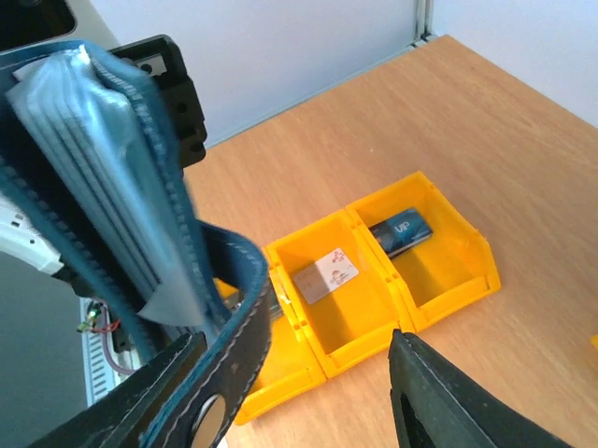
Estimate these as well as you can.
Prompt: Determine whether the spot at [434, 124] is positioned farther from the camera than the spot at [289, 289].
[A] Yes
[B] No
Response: [A] Yes

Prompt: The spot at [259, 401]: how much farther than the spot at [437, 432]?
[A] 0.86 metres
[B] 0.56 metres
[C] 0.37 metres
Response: [C] 0.37 metres

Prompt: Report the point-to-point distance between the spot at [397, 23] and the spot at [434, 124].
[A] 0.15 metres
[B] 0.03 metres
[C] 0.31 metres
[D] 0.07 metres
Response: [C] 0.31 metres

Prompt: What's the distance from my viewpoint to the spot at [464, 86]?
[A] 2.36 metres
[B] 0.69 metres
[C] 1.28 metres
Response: [B] 0.69 metres

